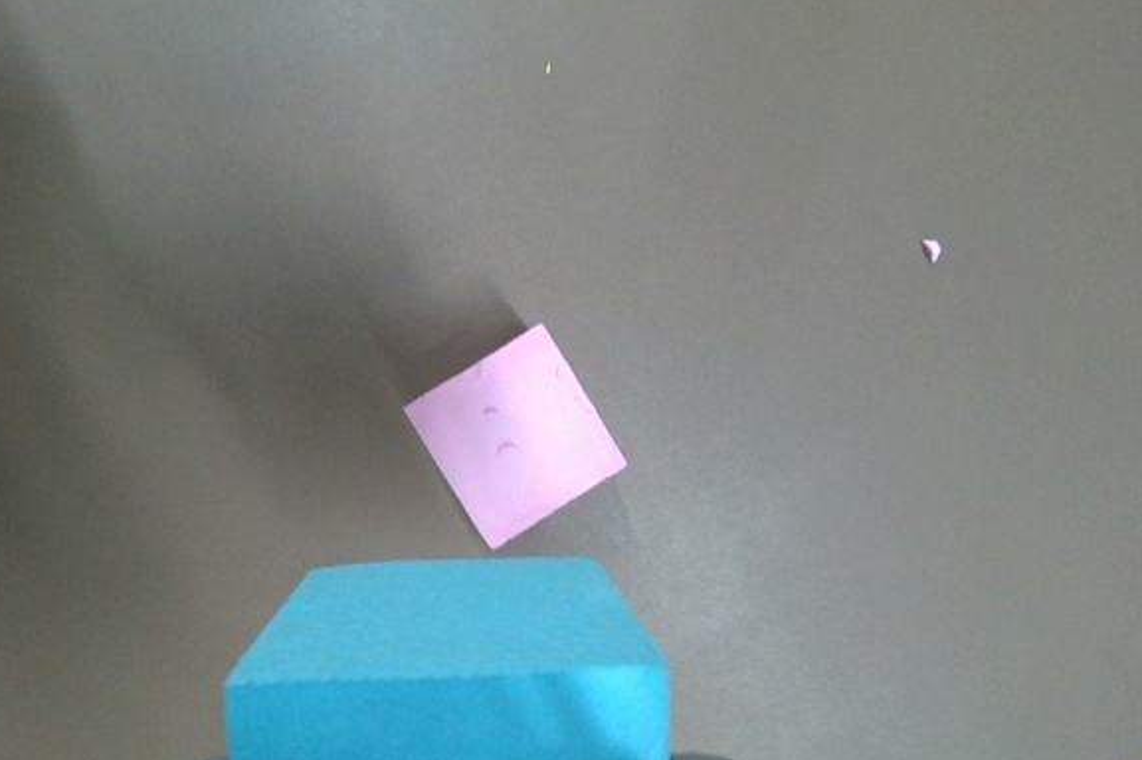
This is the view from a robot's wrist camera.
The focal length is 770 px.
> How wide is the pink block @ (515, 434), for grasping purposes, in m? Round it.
The pink block @ (515, 434): about 0.06 meters.
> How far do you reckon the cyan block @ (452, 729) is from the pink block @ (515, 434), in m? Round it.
Just about 0.19 meters.
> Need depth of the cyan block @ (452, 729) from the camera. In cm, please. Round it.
Maybe 10 centimeters.
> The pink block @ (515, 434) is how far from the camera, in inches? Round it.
Around 11 inches.
